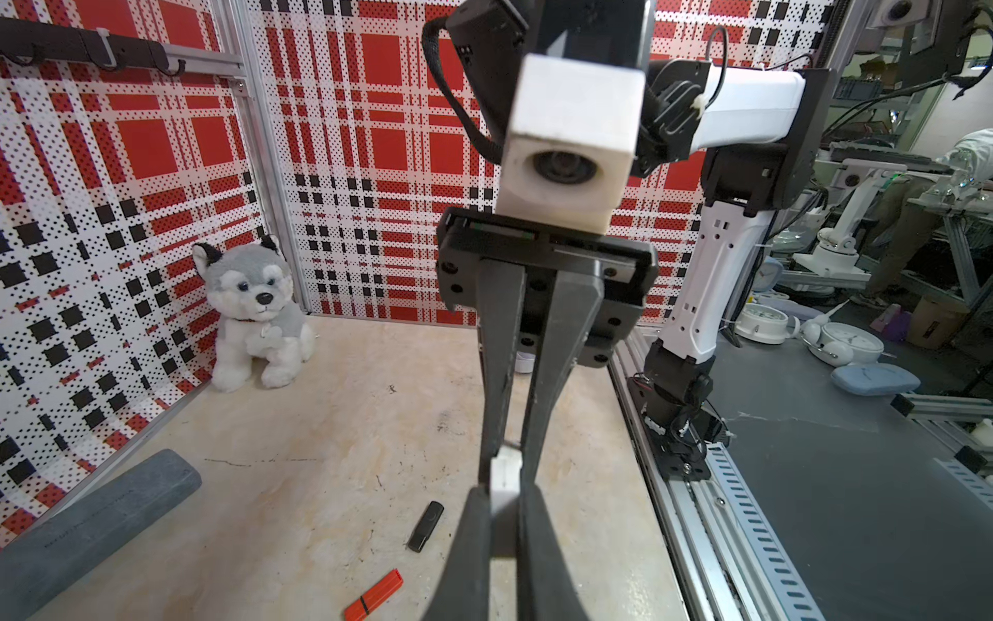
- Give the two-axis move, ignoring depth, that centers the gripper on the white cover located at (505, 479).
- 0.1 centimeters to the right, then 0.6 centimeters up
